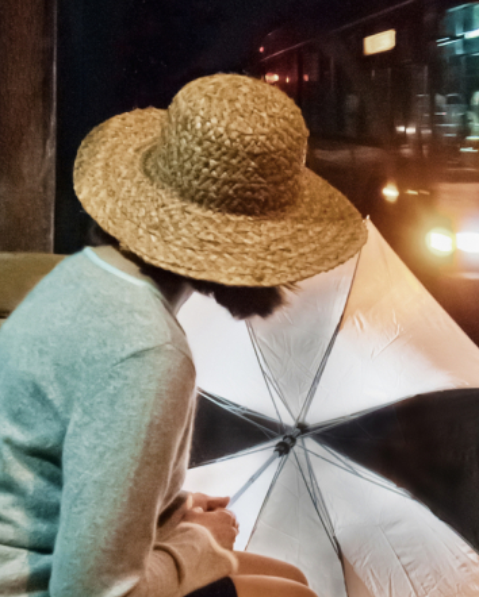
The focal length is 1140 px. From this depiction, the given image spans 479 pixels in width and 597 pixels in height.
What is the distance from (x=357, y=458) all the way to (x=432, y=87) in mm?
8264

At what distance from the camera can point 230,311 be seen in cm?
205

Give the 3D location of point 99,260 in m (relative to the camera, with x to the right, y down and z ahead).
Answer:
(-0.24, -0.06, 2.02)

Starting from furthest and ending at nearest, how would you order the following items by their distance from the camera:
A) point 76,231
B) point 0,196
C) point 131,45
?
point 131,45 → point 76,231 → point 0,196

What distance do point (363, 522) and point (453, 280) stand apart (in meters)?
7.16

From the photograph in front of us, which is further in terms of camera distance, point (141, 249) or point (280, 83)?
point (280, 83)

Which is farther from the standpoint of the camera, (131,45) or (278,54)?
(278,54)

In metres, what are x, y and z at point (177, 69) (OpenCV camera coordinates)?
(-1.00, -3.79, 19.66)

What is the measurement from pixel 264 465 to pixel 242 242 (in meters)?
1.05

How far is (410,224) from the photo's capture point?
9984 millimetres

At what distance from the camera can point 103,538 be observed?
1.85 meters

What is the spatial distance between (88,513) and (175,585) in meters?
0.28

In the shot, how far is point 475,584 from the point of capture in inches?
110

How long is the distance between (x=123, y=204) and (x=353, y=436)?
1.05m

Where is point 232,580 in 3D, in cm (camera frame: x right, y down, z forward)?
(-2, 54, 217)

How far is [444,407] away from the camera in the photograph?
277 cm

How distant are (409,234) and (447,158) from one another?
734mm

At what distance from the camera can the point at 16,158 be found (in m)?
3.40

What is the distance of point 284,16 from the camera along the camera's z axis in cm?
1764

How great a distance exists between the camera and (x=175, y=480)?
2.14 m

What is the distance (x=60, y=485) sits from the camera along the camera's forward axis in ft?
6.60

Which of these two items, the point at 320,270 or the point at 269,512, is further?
the point at 269,512

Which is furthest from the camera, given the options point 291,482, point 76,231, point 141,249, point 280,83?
point 280,83
